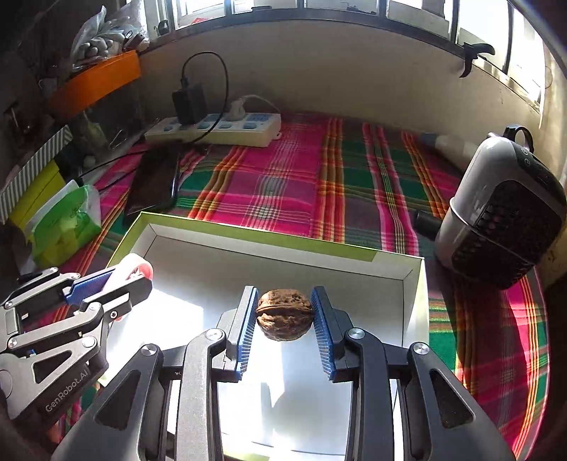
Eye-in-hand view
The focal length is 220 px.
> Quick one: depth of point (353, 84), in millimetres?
306 mm
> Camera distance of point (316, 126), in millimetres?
334 mm
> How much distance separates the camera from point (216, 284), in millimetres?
167 mm
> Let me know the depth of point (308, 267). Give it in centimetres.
17.2 cm
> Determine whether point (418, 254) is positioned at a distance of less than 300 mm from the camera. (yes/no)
yes
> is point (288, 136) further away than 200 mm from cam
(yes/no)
yes
